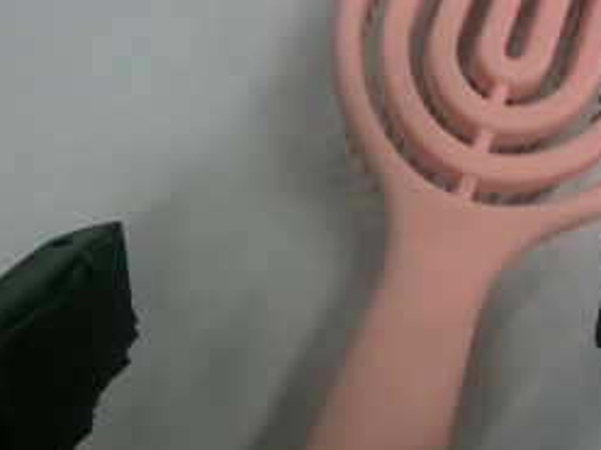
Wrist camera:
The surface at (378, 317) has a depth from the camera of 9.7 cm.
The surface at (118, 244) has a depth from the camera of 9.1 cm.
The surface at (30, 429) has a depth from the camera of 6.5 cm.
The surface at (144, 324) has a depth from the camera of 12.6 cm.
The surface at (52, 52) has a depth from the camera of 14.8 cm.
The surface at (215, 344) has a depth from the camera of 12.3 cm.
